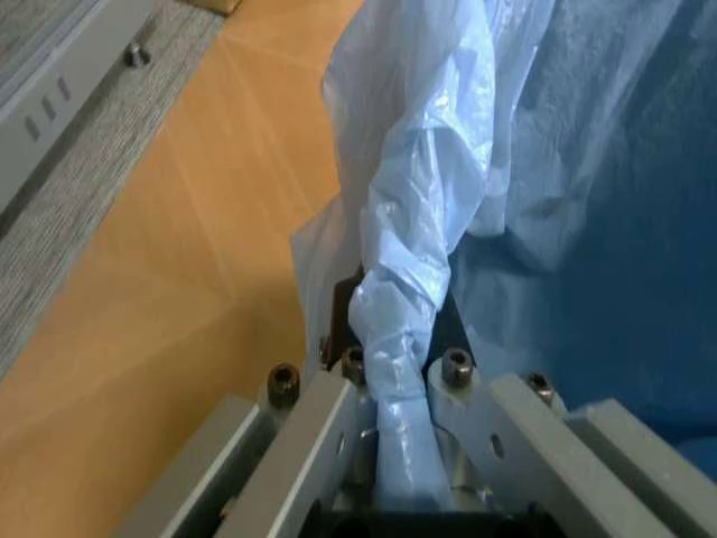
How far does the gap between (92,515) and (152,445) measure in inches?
2.54

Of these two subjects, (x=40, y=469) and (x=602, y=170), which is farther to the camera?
(x=40, y=469)

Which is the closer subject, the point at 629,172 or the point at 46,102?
the point at 629,172

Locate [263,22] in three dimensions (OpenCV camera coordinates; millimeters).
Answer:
(-184, -371, 713)

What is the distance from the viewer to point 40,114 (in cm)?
44.9

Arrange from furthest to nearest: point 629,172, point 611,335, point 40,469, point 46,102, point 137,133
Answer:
point 137,133, point 46,102, point 40,469, point 611,335, point 629,172

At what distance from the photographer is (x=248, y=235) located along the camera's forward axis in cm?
50.1

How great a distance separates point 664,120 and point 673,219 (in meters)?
0.037

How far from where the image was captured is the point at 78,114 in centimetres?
54.7

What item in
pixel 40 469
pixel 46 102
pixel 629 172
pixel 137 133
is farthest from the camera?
pixel 137 133

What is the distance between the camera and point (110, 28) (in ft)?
1.749

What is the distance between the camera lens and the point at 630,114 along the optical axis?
6.81 inches

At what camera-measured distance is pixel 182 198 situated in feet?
1.679

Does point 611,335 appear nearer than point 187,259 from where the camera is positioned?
Yes

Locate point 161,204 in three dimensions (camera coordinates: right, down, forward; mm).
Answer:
(-274, -70, 503)

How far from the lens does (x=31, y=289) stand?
0.426 metres

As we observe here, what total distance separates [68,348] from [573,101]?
507 mm

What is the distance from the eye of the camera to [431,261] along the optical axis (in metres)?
0.104

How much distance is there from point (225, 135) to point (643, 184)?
54.6 centimetres

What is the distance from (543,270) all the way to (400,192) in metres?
0.157

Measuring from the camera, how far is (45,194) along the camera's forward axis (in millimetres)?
481

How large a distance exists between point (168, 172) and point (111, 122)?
4.77 inches

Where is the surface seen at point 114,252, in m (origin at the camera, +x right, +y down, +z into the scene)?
(-0.312, -0.018, 0.462)
